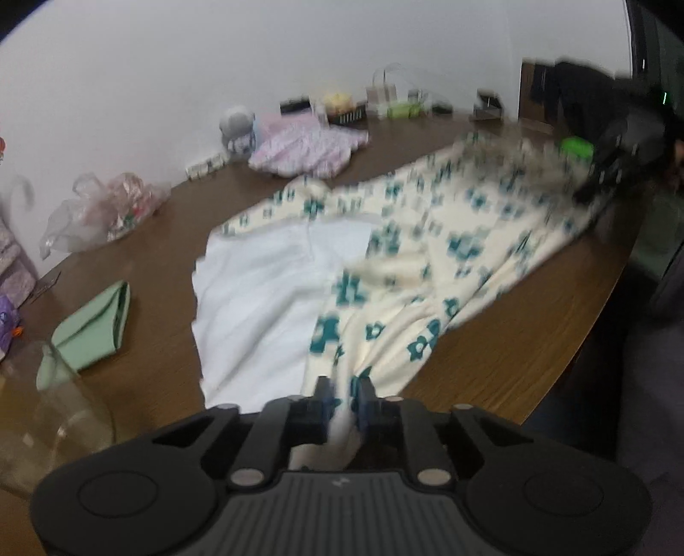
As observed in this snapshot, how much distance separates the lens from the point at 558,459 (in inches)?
2.28

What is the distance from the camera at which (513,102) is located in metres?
1.065

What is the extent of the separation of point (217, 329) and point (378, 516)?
8.19 inches

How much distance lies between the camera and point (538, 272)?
0.229 metres

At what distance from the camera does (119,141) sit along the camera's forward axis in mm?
509

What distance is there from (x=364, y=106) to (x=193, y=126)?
43.1 centimetres

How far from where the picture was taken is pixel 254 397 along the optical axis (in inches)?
6.88

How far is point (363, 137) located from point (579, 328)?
49.4 cm

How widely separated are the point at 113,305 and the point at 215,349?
177mm

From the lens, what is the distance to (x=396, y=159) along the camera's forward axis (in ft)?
1.512

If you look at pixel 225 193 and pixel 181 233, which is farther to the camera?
pixel 225 193

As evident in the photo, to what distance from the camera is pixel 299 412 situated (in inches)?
3.96

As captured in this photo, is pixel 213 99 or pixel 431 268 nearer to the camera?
pixel 431 268

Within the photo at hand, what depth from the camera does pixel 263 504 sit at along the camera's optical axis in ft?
0.171

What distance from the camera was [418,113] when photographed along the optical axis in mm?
707

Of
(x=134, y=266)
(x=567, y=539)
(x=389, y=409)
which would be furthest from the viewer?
(x=134, y=266)

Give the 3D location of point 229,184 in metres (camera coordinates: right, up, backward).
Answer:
(-0.213, 0.232, -0.528)

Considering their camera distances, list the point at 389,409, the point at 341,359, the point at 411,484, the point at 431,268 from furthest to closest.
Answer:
the point at 431,268 > the point at 341,359 > the point at 389,409 > the point at 411,484

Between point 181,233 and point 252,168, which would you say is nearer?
point 181,233

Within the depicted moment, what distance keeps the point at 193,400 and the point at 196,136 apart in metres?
0.669

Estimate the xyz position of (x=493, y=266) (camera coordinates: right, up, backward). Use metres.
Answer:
(0.117, 0.035, -0.232)

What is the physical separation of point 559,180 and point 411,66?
775 mm

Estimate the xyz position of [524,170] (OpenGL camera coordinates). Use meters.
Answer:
(0.223, 0.173, -0.324)
